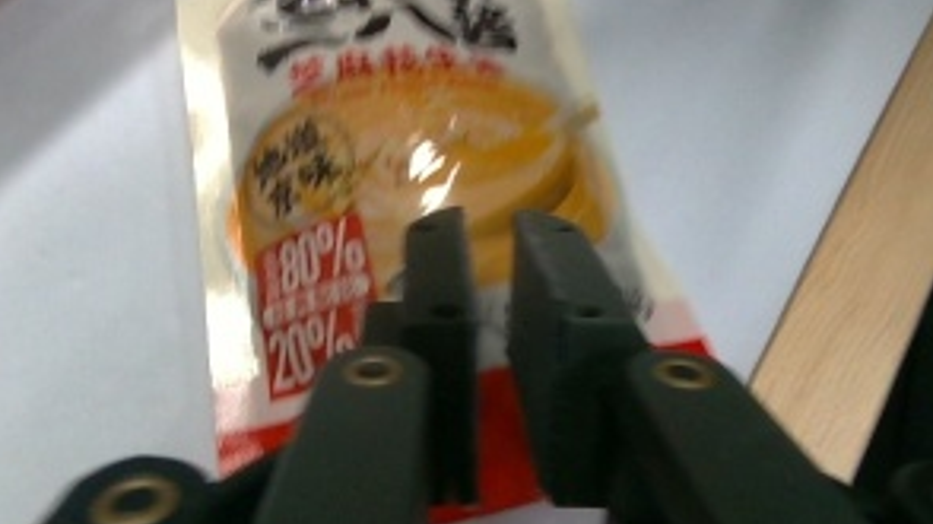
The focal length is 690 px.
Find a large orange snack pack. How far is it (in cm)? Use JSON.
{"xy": [391, 103], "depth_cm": 13.7}
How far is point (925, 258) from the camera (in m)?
0.155
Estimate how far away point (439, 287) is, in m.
0.085
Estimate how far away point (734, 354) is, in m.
0.140
